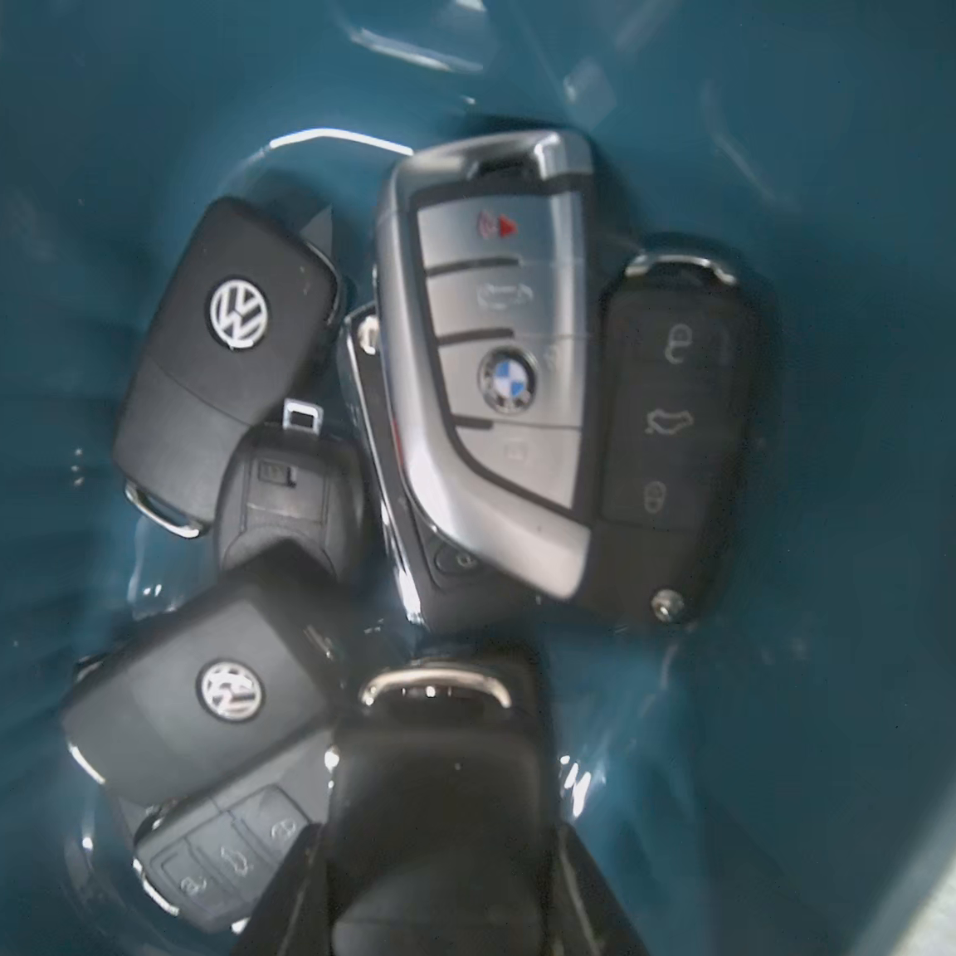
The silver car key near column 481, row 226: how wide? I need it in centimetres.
Approximately 4 cm.

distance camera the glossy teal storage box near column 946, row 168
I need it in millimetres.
Somewhere near 68 mm.

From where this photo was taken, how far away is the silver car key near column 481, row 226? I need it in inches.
Around 4 in.

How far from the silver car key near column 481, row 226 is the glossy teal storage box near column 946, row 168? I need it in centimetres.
My estimate is 6 cm.

